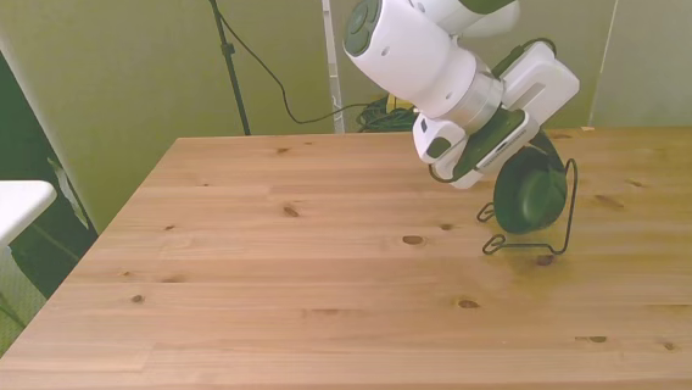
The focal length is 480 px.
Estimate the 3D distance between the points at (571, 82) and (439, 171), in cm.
18.3
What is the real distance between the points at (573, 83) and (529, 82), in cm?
5.2
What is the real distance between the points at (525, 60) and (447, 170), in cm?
16.0
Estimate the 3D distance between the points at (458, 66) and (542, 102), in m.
0.120
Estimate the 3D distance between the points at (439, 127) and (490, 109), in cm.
6.0
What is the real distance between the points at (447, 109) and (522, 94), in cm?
9.6
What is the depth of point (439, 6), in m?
0.500
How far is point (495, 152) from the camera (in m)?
0.594
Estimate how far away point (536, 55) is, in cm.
52.6
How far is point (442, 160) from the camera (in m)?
0.581
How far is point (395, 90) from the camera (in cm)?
50.2
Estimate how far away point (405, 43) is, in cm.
46.6
